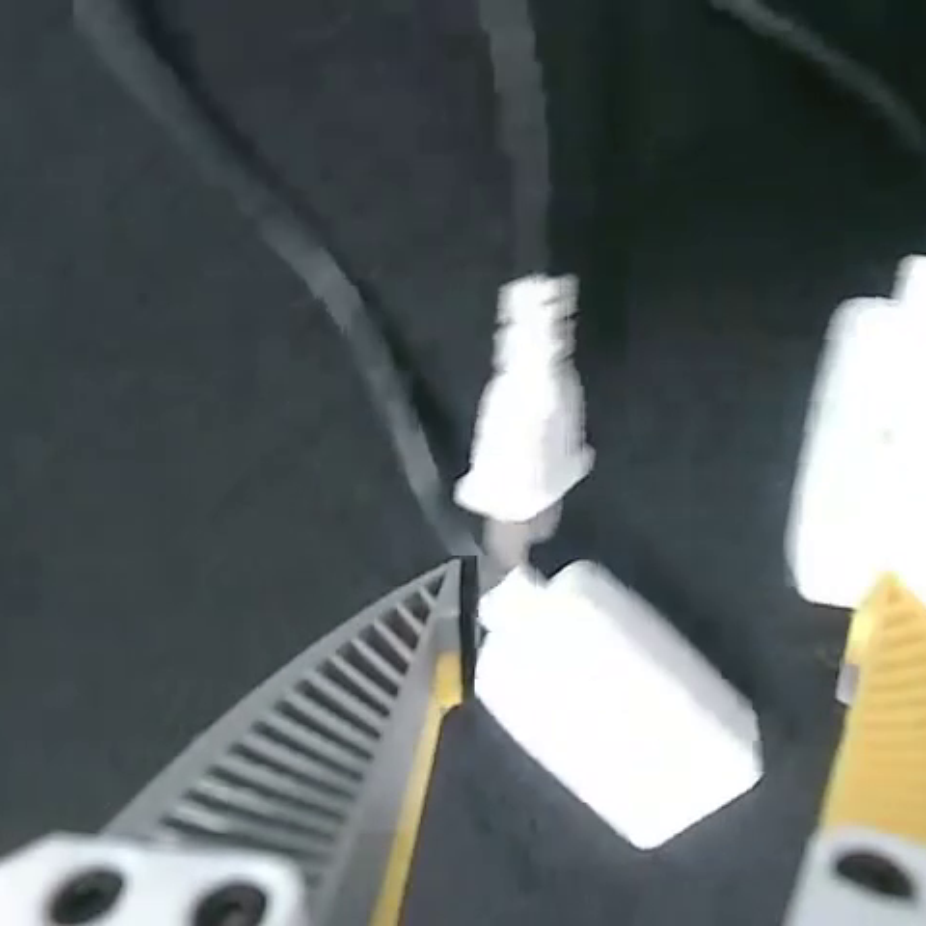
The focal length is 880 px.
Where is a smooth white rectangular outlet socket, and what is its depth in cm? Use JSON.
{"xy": [585, 674], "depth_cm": 15.1}
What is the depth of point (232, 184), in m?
0.161
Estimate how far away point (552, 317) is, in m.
0.149
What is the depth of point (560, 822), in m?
0.183
